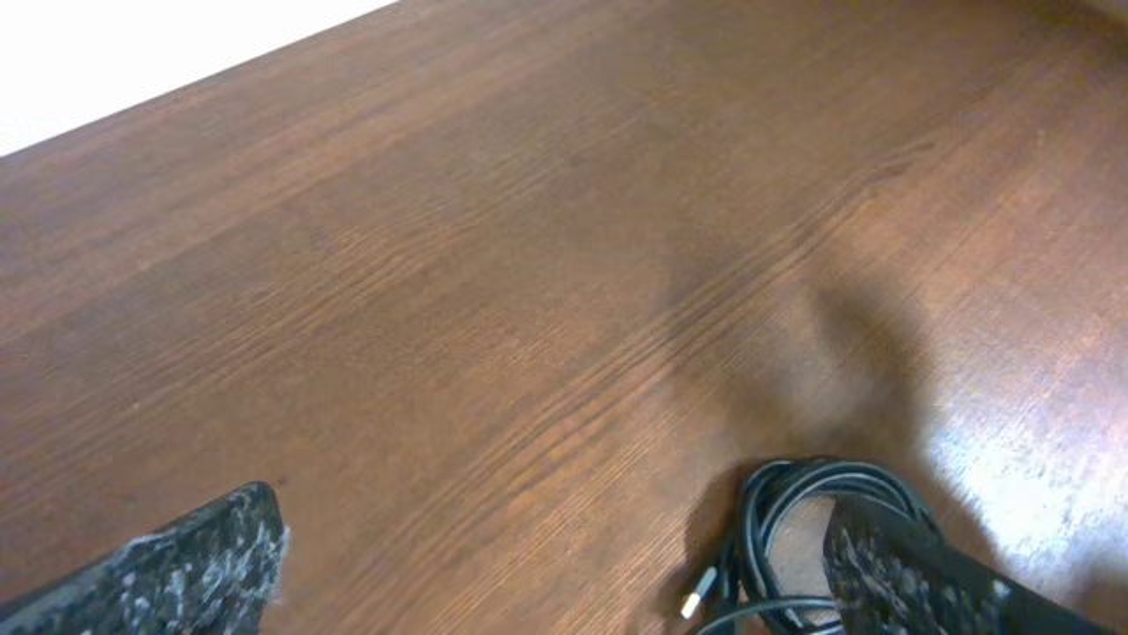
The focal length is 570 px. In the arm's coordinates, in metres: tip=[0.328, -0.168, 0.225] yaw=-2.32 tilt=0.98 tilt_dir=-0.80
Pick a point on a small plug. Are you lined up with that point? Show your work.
Small plug: at (707, 579)
Going straight down, the gripper lands at: (528, 607)
Gap right in the image ≈ 0.096 m
Gap up in the image ≈ 0.014 m
Image right, in the arm's axes = (cos(yaw), sin(yaw)) = (cos(-2.32), sin(-2.32)) = (-0.681, -0.732)
Image up, in the arm's axes = (-sin(yaw), cos(yaw)) = (0.732, -0.681)
Move = gap right · image right + gap up · image up = 0.096 · (-0.681, -0.732) + 0.014 · (0.732, -0.681) = (-0.055, -0.080) m
New position = tip + move = (0.328, -0.168) + (-0.055, -0.080) = (0.273, -0.248) m
Length of the move = √((-0.055)² + (-0.080)²) = 0.097 m
Lined up (within 0.02 m)? 0.097 ≥ 0.02, so no
